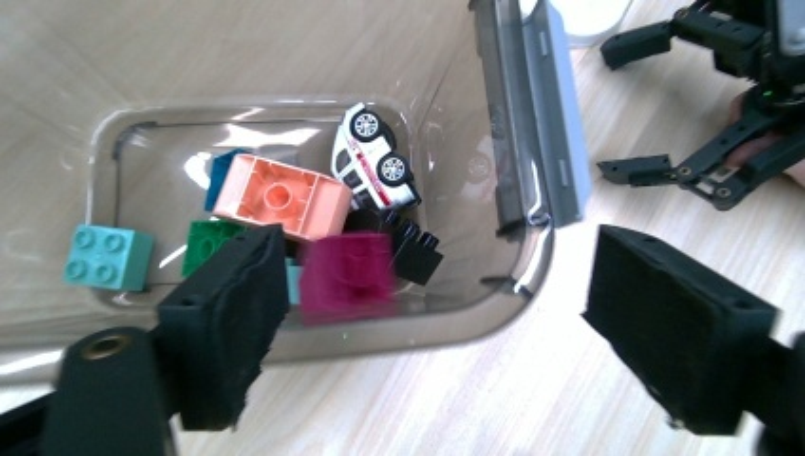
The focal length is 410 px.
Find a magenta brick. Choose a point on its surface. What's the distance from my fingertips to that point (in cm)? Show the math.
Where the fingertips would meet: at (437, 255), depth ~ 11.4 cm
Magenta brick: at (346, 276), depth ~ 19.6 cm
Ahead = object depth - fingertip depth = 19.6 - 11.4 = 8.2 cm
Right of the fingertips ~ -3.6 cm
Down from the fingertips ~ 1.5 cm
Straight-line distance = sqrt(ahead**2 + right**2 + down**2) = sqrt(8.2**2 + (-3.6)**2 + 1.5**2) = 9.1 cm
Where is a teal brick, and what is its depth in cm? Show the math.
Position in the image: (109, 257)
Edges: (103, 287), (115, 228)
Apparent span = sqrt((115 - 103)**2 + (287 - 228)**2) = 60 px
True span ~ 3.1 cm
Depth = focal length * true span / apparent span = 410 * 3.1 / 60 = 21.2 cm
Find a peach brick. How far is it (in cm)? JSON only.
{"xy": [280, 194], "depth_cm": 19.6}
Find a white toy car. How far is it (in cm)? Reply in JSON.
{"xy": [374, 166], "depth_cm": 21.8}
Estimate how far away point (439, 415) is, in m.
0.239
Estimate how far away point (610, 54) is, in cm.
28.1
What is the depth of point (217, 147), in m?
0.255
